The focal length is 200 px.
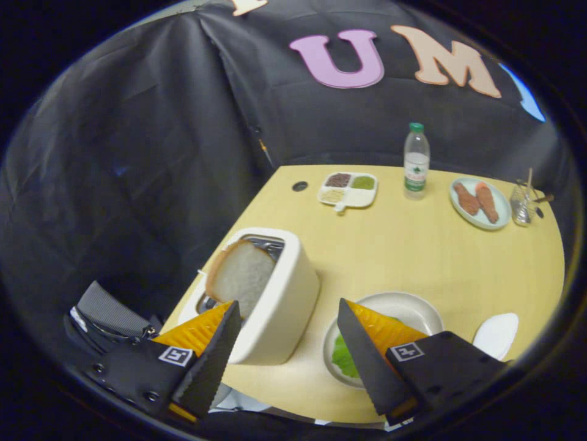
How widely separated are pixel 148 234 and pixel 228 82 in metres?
0.78

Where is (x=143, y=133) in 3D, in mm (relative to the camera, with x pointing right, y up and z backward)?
(-523, 359, -489)

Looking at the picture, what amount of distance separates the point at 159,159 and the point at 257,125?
44.4 cm

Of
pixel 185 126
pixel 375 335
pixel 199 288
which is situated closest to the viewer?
pixel 375 335

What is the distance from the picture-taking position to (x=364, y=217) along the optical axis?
1.597ft

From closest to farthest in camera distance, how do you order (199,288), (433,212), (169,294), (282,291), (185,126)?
(282,291) → (199,288) → (433,212) → (185,126) → (169,294)

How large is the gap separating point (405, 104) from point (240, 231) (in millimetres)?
708

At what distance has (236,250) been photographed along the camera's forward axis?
0.21 m

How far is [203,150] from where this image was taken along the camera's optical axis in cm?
68.7

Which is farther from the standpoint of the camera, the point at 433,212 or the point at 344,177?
the point at 344,177

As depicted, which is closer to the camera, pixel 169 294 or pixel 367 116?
pixel 367 116

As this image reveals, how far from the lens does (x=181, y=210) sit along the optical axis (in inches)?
28.06

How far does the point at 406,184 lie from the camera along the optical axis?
468 millimetres

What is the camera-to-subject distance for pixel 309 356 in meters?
0.26

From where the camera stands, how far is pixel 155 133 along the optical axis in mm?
525

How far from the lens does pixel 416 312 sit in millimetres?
263

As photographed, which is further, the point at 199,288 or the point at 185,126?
the point at 185,126

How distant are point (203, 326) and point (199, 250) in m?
0.83

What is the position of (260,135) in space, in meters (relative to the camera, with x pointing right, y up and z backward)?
(-0.148, 0.438, -0.821)

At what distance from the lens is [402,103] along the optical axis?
50.8 cm

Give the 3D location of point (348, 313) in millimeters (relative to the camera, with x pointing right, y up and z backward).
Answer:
(39, -73, -121)

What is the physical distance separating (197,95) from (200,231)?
660mm

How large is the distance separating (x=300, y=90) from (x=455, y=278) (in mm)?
831
